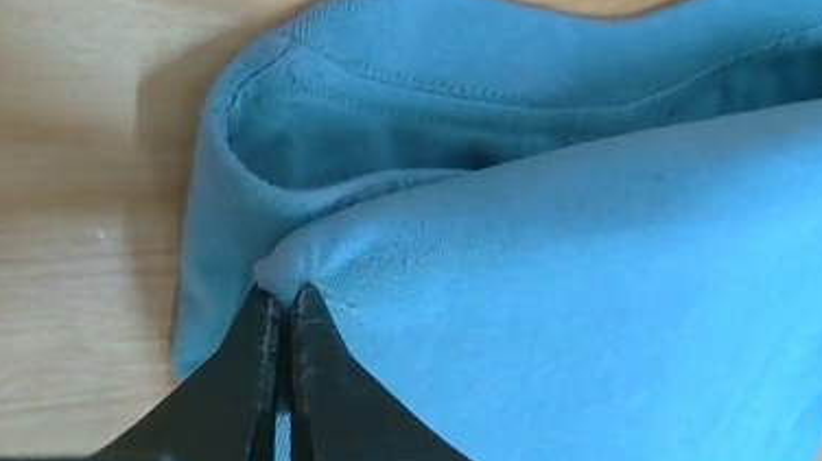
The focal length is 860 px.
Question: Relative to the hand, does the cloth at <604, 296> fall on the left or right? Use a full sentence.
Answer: Compared with the jaws, the cloth at <604, 296> is off to the right.

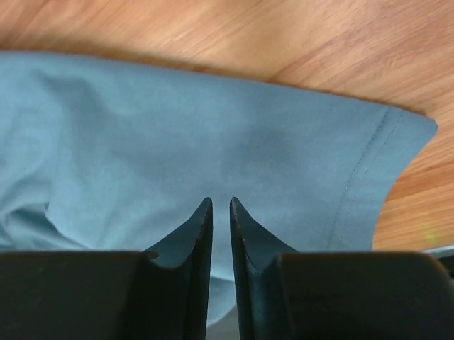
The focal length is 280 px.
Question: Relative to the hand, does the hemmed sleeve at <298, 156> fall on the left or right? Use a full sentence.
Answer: Compared with the jaws, the hemmed sleeve at <298, 156> is off to the right.

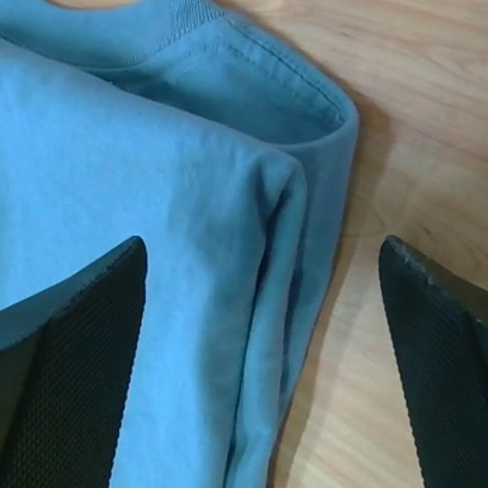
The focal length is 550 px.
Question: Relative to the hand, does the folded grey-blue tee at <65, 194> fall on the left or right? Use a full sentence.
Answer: Compared with the jaws, the folded grey-blue tee at <65, 194> is off to the left.

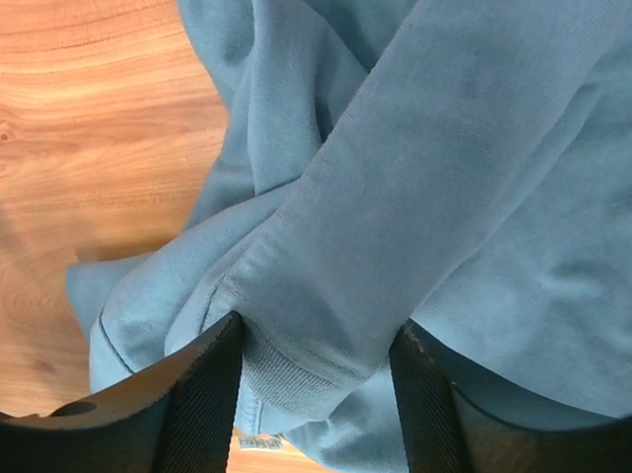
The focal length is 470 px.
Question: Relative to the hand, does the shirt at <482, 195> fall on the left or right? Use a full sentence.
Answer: Compared with the jaws, the shirt at <482, 195> is off to the right.

